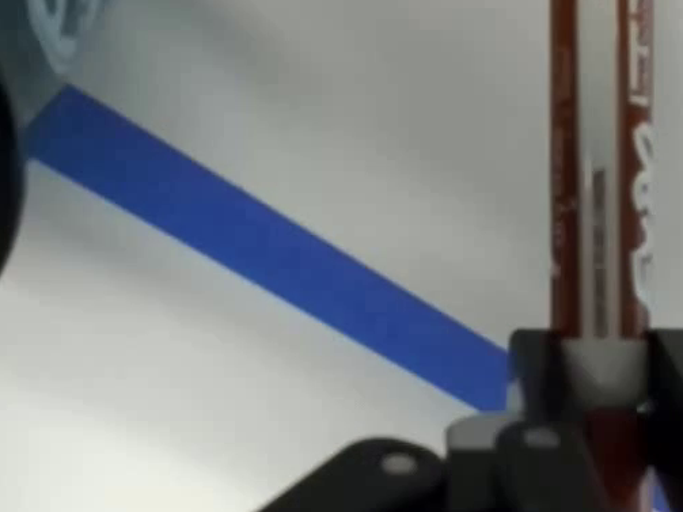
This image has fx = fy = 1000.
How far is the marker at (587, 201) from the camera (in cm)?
16.3
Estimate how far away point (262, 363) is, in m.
0.275
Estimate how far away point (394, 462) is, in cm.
11.9
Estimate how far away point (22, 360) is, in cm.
27.5
